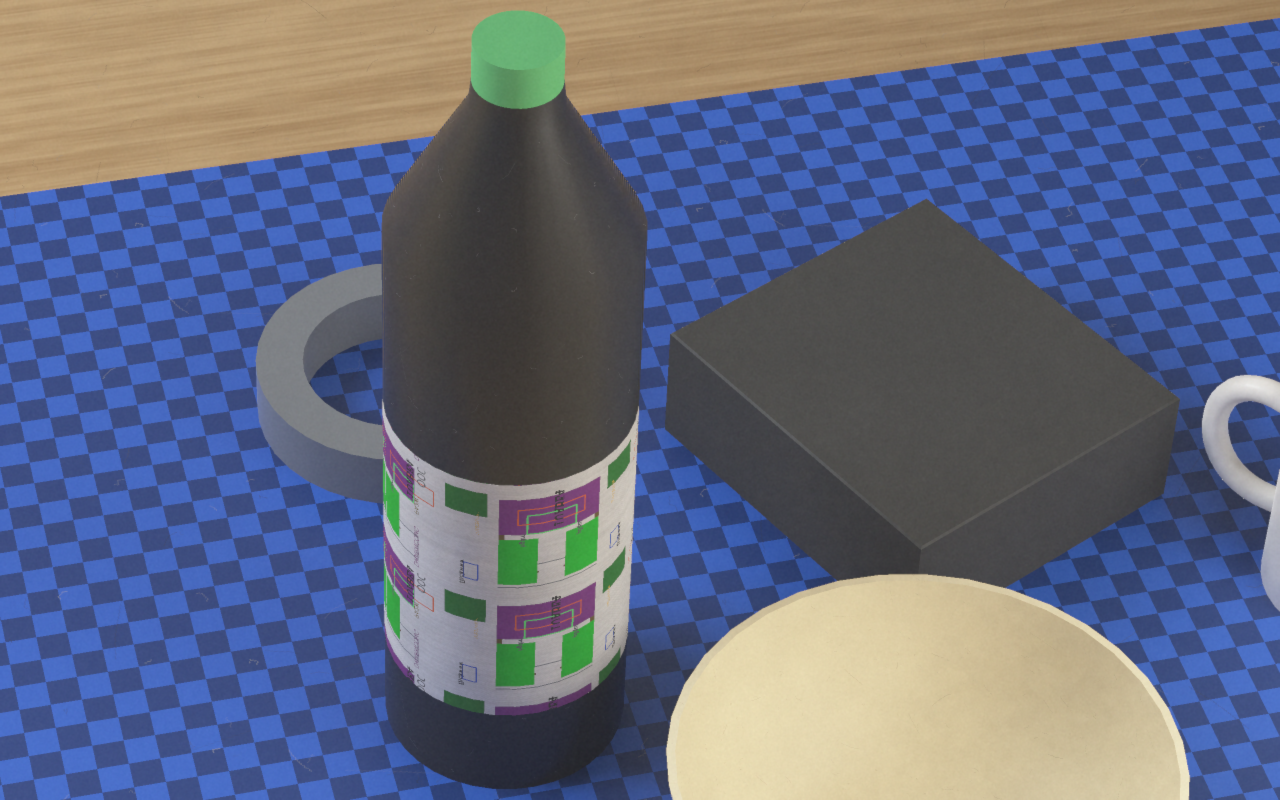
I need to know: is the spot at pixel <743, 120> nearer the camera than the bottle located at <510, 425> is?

No.

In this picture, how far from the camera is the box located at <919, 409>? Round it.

I'd estimate 1.6 m.

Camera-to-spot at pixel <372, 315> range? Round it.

It's about 1.7 m away.

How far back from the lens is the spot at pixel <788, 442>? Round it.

Its depth is about 1.6 m.

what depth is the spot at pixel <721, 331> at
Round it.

The camera is 1.6 m from the spot at pixel <721, 331>.

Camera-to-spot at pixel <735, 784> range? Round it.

It's 1.5 m away.

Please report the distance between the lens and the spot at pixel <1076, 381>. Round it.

Roughly 1.6 m.

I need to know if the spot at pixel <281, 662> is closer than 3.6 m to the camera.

Yes.

